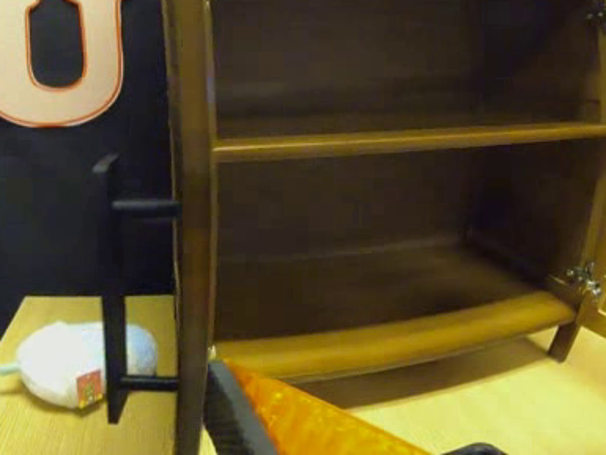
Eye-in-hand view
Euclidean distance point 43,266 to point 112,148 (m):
0.32
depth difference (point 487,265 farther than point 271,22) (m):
0.19
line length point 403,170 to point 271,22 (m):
0.36
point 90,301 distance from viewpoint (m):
0.91
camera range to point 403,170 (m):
0.87
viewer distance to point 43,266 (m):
0.92
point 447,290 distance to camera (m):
0.80
